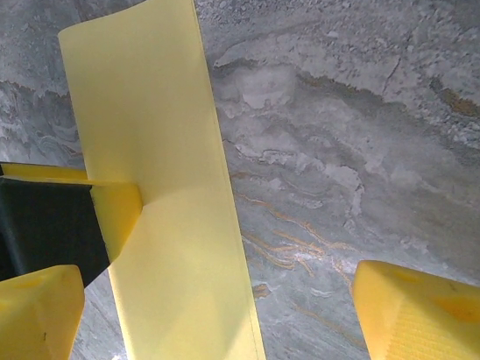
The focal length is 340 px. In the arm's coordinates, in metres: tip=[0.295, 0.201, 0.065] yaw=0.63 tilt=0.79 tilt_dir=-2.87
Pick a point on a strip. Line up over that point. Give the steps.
Strip: pixel (171, 229)
Going straight down, the gripper lands at: (308, 224)
Gap right in the image ≈ -0.075 m
Gap up in the image ≈ -0.022 m
Image right, in the arm's axes = (cos(yaw), sin(yaw)) = (cos(0.63), sin(0.63)) = (0.808, 0.589)
Image up, in the arm's axes = (-sin(yaw), cos(yaw)) = (-0.589, 0.808)
Move = gap right × image right + gap up × image up = -0.075 × (0.808, 0.589) + (-0.022) × (-0.589, 0.808) = (-0.048, -0.062) m
Target = tip + move = (0.295, 0.201) + (-0.048, -0.062) = (0.247, 0.139) m
Length of the move = √((-0.048)² + (-0.062)²) = 0.078 m
Lined up before the move (within 0.02 m)? 0.078 ≥ 0.02, so no
